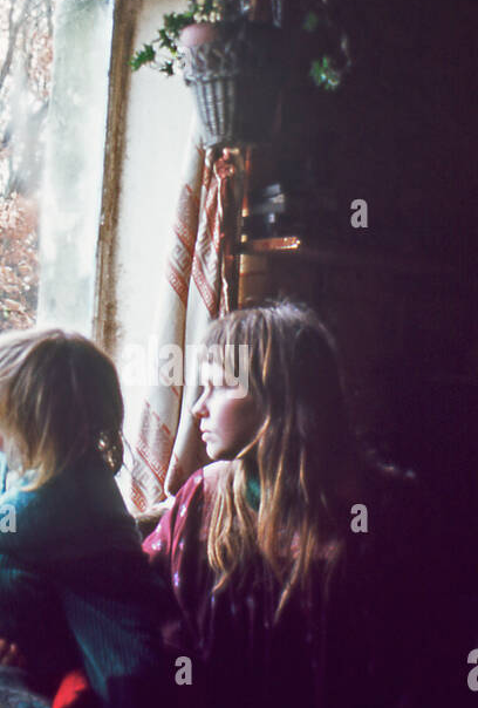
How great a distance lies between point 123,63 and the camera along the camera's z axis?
3.65m

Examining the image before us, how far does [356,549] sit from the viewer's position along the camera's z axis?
247 cm

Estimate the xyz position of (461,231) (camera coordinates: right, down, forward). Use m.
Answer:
(0.72, -0.39, 4.12)

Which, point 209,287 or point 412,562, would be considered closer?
point 412,562

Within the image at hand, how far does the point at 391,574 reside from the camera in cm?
248

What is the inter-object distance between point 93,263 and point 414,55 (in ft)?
4.12

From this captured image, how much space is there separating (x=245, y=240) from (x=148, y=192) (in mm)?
355

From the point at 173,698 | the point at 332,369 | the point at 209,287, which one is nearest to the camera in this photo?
the point at 173,698

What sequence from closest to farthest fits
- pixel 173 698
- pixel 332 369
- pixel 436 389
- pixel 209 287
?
pixel 173 698
pixel 332 369
pixel 209 287
pixel 436 389

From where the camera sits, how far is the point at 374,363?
380 centimetres

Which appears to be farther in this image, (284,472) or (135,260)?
(135,260)

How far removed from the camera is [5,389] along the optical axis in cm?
223

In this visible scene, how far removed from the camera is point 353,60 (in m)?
3.36

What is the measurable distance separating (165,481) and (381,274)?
1043 mm

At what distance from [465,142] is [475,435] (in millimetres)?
962

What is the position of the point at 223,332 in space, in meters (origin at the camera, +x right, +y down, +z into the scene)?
(-0.03, -0.04, 2.56)

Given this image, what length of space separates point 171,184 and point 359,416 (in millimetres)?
893

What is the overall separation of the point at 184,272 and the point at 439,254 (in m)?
1.06

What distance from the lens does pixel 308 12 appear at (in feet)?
9.94

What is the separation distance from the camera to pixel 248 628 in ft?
7.80

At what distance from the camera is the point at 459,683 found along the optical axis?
2.61m

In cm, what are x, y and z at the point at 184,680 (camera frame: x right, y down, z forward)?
(-10, 60, 227)

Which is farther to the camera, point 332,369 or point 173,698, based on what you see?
point 332,369
